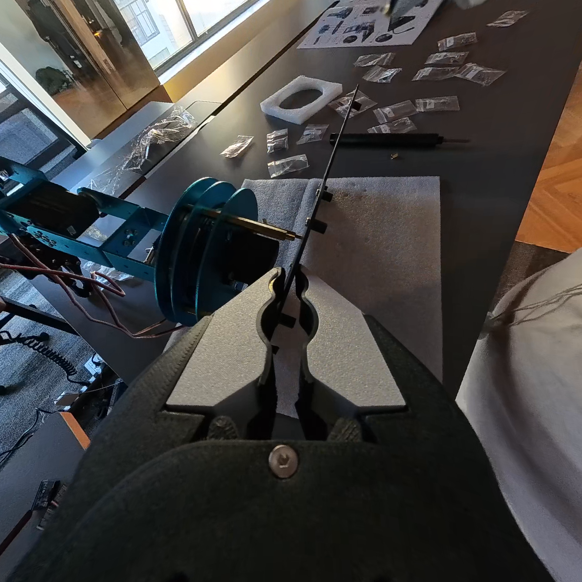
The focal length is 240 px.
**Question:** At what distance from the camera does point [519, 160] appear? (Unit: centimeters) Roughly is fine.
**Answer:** 30 cm

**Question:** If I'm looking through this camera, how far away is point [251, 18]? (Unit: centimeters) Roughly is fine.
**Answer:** 345 cm

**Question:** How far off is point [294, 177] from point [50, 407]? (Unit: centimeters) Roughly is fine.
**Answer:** 205 cm

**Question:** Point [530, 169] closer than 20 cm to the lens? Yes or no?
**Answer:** no

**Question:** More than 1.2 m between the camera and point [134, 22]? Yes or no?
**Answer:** yes

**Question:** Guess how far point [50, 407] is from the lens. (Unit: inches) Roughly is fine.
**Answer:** 59 in

